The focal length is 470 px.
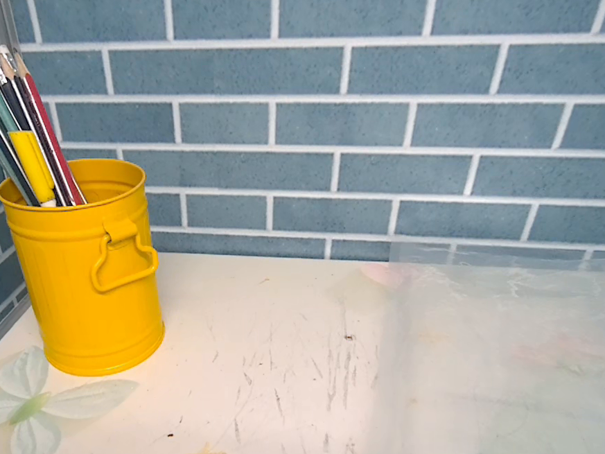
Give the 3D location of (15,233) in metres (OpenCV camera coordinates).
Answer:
(-0.184, 0.003, 0.278)

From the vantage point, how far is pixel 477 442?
0.901 ft

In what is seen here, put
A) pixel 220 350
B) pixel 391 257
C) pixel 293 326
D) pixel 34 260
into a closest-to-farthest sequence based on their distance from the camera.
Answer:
1. pixel 34 260
2. pixel 220 350
3. pixel 293 326
4. pixel 391 257

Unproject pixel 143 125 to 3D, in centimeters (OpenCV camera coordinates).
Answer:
(-16.0, -9.1, 46.5)

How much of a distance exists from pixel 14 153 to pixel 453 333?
332 millimetres

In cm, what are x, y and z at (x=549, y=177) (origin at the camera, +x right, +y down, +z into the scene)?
(21.3, -3.4, 46.5)

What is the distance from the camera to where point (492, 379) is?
1.068ft

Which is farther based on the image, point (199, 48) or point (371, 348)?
point (199, 48)

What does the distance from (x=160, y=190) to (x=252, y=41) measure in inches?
6.32

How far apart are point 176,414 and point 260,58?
0.301m

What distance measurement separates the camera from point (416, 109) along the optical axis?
0.456m

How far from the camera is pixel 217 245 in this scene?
50.6cm

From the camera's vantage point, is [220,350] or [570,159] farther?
[570,159]

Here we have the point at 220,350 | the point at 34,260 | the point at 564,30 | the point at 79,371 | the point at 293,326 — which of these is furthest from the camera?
the point at 564,30

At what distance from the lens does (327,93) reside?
452mm

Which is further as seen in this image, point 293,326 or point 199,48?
point 199,48

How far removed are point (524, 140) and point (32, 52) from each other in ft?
1.494

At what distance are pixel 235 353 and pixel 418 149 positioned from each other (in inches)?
9.88

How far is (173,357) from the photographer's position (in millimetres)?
327

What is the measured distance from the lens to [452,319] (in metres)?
0.388

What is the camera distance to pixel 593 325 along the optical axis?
39.2 centimetres

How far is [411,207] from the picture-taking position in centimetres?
48.7

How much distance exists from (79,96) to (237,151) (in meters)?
0.162
